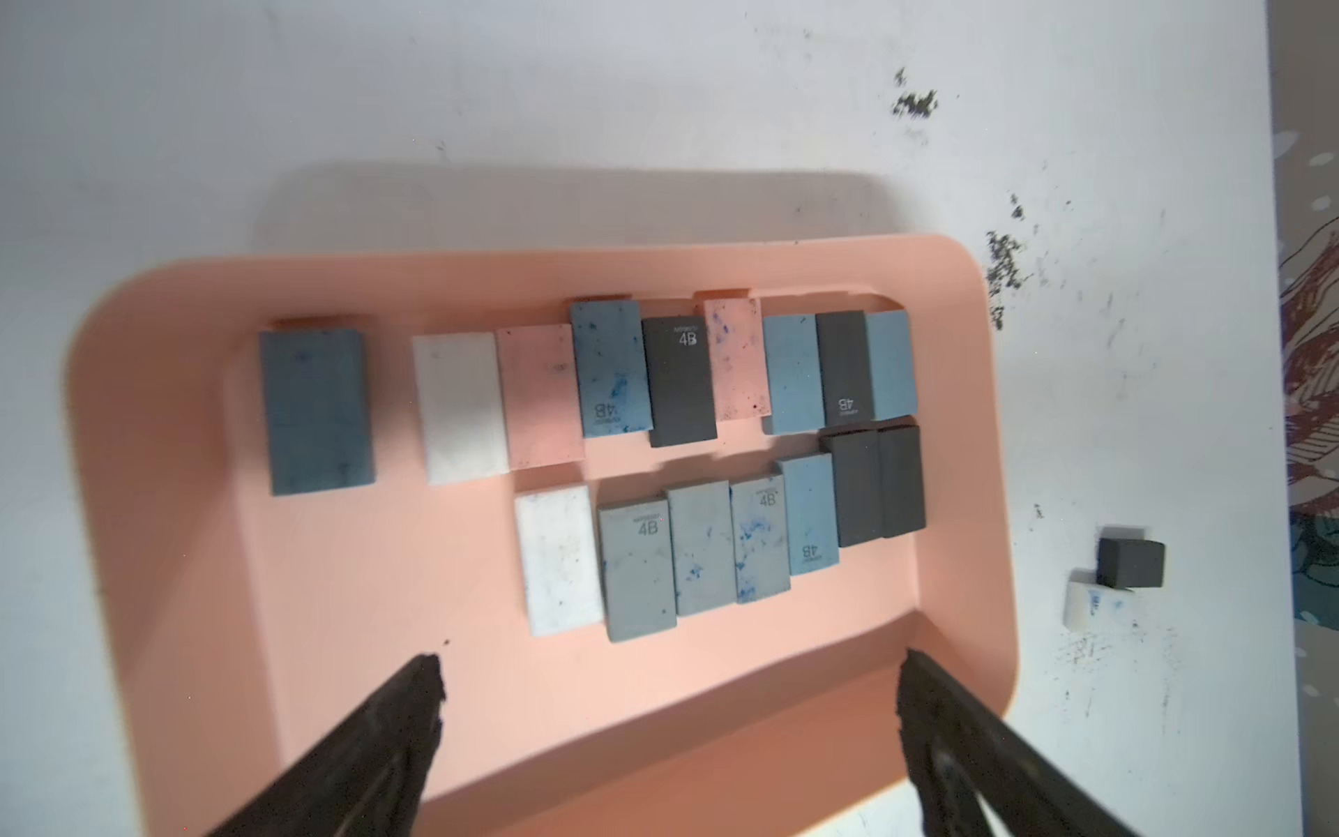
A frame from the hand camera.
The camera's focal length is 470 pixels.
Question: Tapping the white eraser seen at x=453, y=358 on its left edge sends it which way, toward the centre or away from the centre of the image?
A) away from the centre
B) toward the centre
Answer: B

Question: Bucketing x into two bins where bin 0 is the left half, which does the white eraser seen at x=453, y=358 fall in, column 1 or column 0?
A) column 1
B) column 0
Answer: B

